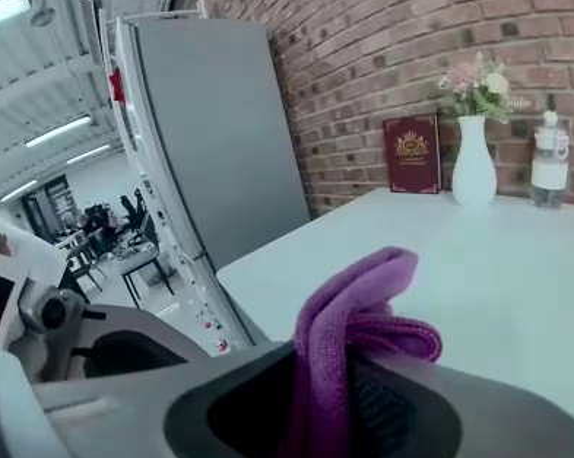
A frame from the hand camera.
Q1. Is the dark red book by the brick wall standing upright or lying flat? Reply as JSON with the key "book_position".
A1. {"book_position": "upright"}

Q2. In this picture, how far from the camera is the tall grey cabinet at (213, 145)? Measure in inches. A rough figure will do. Digits only.
A2. 29

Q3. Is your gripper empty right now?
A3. No, it is holding a purple cloth.

Q4. How far away does point (492, 229) sit from the point where this was shot? Measure in inches. A rough figure will do. Digits only.
A4. 12

Q5. What's the length of the vector from point (212, 168) to the tall grey cabinet at (213, 145)? Measure in inches. A rough figure will do. Digits only.
A5. 3

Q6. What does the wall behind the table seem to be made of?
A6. Reddish-brown brick

Q7. What distance is point (471, 255) from the camera at? Measure in inches. A rough figure will do. Digits only.
A7. 10

